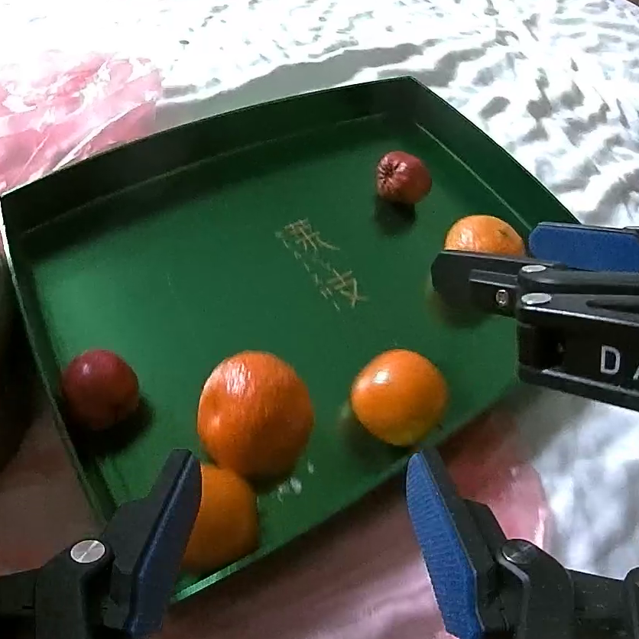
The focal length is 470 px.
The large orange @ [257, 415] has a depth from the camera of 0.158 metres.
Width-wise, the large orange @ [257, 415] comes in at 0.041 metres.
